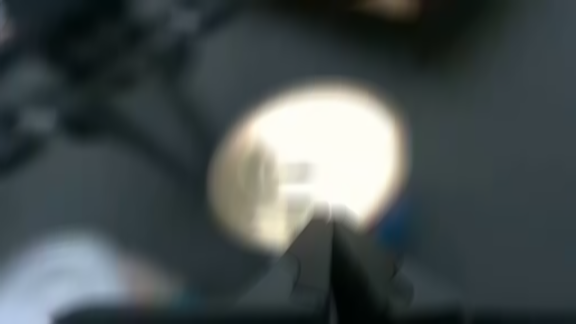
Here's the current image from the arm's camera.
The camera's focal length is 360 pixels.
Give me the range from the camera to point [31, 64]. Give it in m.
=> 0.45 m
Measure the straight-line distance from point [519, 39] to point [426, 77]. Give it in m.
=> 0.06 m
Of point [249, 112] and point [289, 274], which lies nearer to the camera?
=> Point [289, 274]
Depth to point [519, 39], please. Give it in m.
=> 0.21 m
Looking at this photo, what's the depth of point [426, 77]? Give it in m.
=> 0.22 m
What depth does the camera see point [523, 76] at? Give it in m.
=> 0.20 m
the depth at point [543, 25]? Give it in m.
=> 0.21 m
